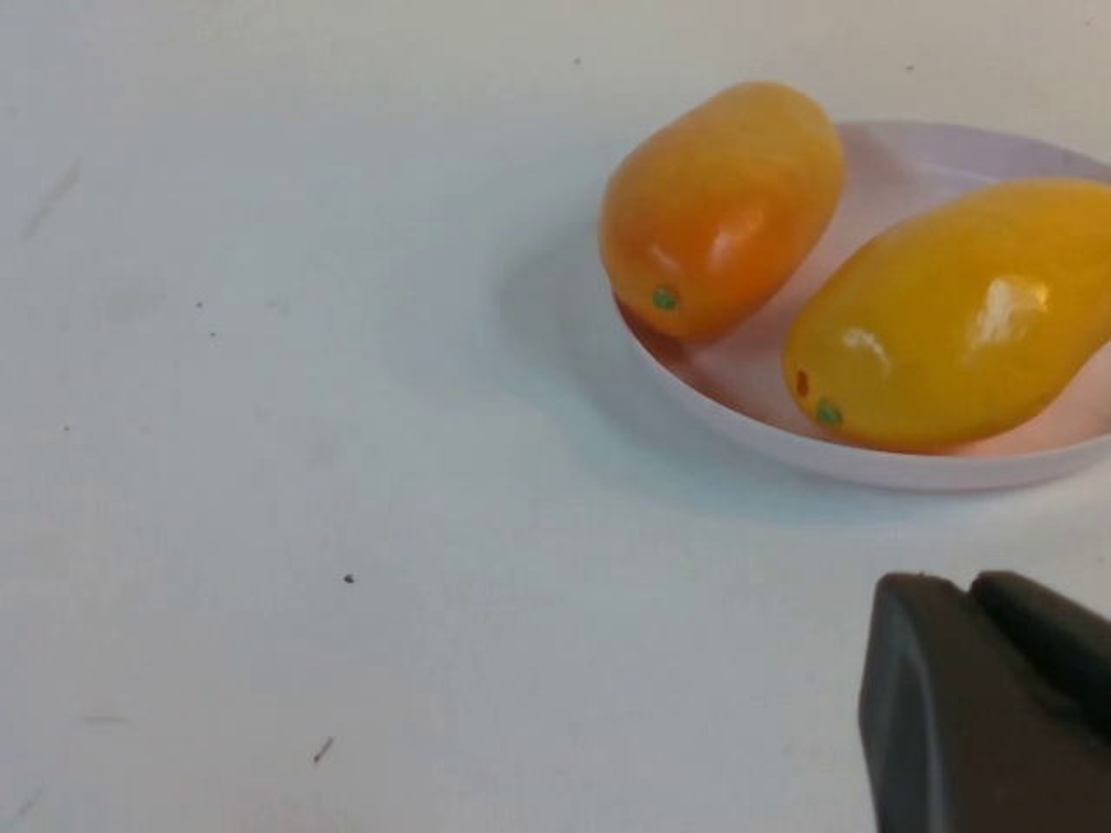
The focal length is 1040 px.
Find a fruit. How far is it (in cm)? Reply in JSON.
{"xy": [716, 209], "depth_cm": 30.0}
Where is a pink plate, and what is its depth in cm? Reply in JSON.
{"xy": [908, 165], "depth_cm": 39.7}
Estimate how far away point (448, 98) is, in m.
0.51
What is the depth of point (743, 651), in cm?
25.2
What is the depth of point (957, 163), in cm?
39.2
